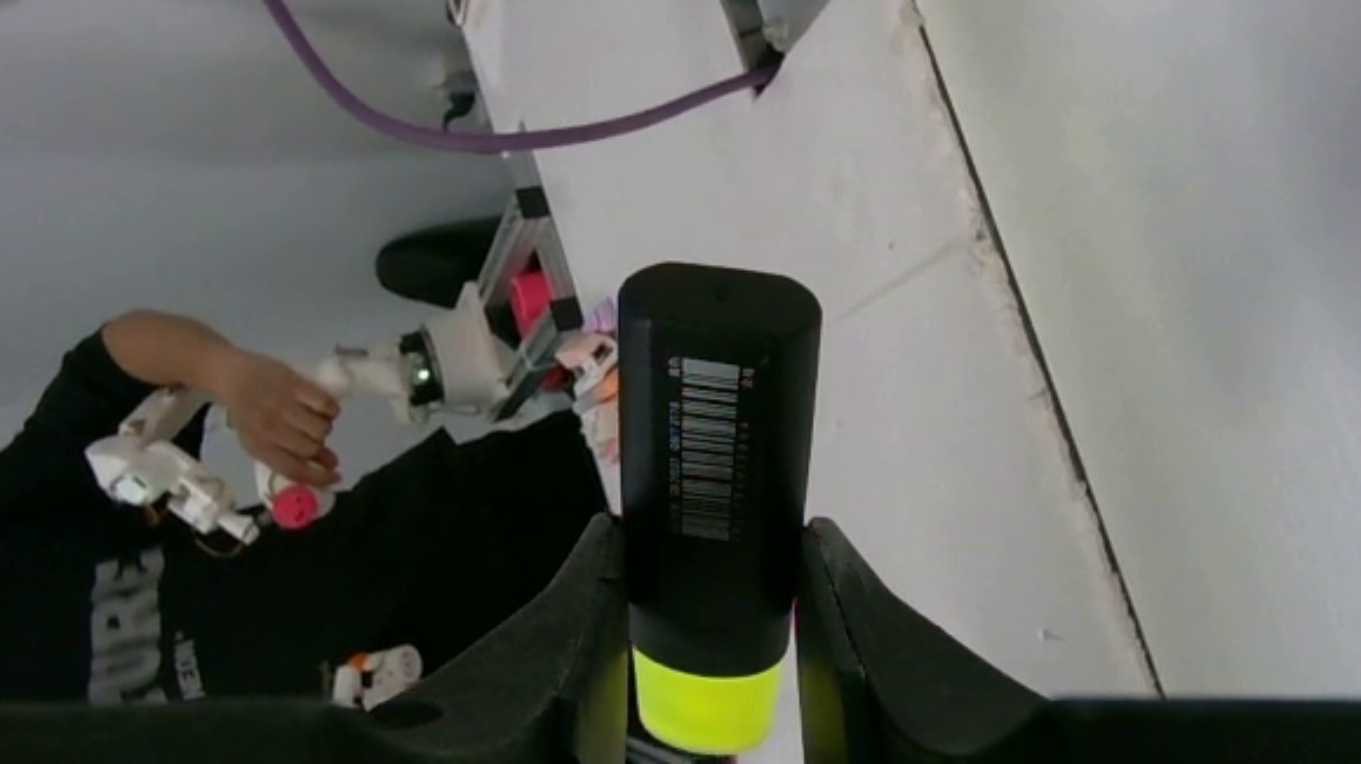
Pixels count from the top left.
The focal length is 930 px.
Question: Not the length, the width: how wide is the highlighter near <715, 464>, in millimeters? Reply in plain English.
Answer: The highlighter near <715, 464> is roughly 24 mm across.

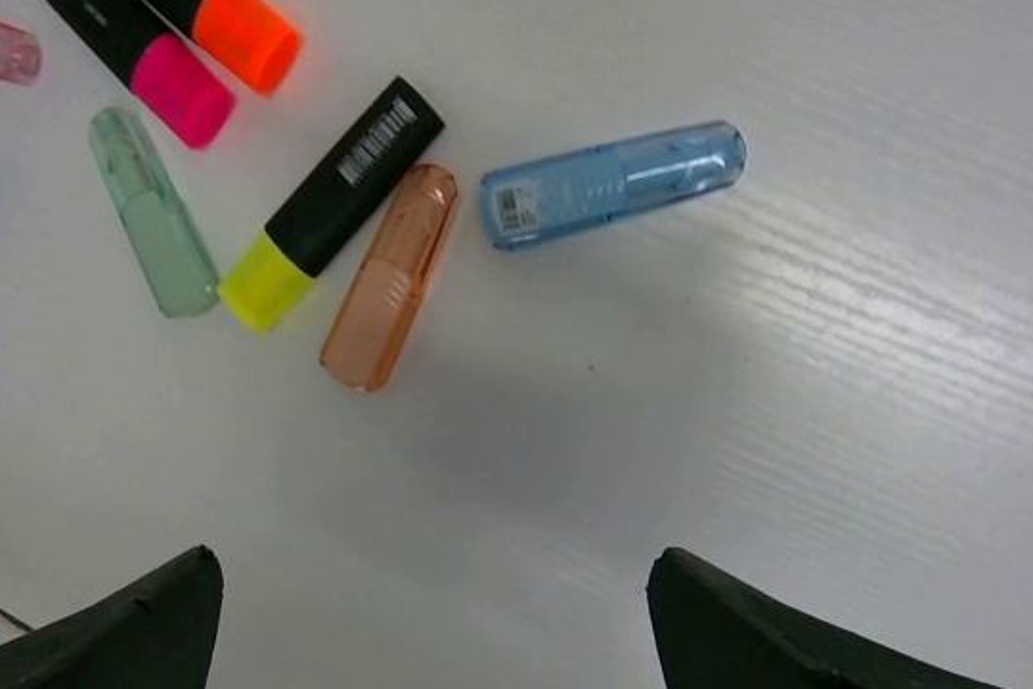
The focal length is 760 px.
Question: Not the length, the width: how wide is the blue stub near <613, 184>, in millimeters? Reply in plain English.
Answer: The blue stub near <613, 184> is roughly 24 mm across.

